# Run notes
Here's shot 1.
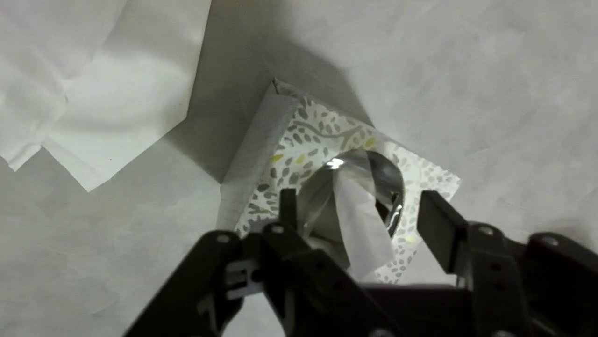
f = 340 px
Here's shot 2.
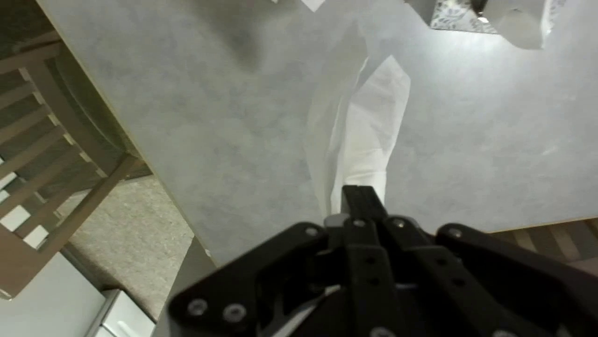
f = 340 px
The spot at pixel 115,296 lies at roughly 2288 mm from the camera.
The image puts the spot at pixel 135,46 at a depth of 506 mm.
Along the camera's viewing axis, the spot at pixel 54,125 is 880 mm out.
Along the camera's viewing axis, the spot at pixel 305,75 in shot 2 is 507 mm out.
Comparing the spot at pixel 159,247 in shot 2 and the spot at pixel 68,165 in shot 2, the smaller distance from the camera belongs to the spot at pixel 68,165 in shot 2.
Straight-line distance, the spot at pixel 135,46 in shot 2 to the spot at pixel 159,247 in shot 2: 1746 mm.
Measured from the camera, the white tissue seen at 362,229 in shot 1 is 159 mm away.
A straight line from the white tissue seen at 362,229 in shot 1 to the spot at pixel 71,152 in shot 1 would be 250 mm long.
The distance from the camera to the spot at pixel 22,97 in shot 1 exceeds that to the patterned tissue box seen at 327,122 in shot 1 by 74 mm.
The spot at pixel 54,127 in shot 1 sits 263 mm from the camera.
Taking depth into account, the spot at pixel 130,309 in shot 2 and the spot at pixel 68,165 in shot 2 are 1846 mm apart.
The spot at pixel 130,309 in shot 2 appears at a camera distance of 2358 mm.
